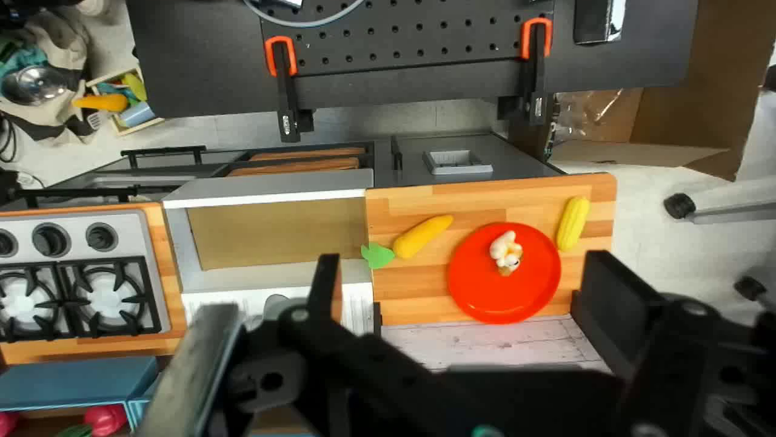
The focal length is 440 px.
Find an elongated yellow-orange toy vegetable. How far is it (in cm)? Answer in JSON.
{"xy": [410, 241], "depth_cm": 70.8}
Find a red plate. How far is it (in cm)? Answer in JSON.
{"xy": [497, 298], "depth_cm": 75.9}
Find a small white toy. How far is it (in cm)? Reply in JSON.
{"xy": [505, 249], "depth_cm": 68.1}
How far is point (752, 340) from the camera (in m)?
0.113
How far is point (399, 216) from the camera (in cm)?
72.2
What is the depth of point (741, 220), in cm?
134.1
